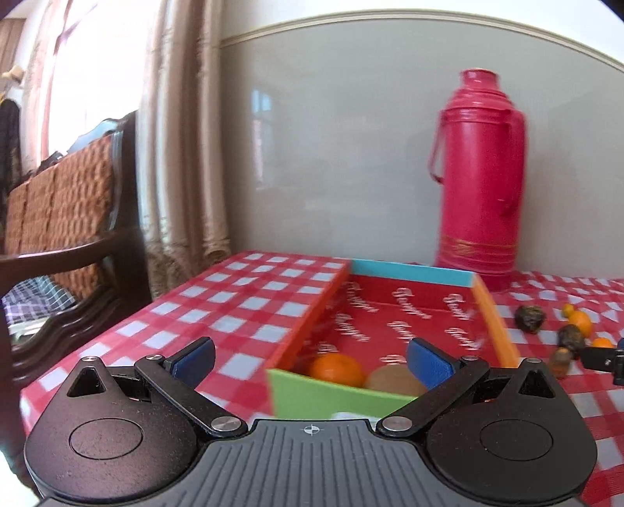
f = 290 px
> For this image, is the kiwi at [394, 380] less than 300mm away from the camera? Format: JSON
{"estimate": true}
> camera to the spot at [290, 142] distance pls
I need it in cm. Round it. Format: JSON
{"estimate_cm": 59}
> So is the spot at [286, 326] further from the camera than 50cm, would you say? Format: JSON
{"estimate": false}
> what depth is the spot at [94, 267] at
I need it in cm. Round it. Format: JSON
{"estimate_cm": 60}
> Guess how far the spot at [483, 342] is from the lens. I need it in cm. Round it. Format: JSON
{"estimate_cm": 24}
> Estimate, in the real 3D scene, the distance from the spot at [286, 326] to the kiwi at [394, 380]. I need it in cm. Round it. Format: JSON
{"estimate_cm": 17}
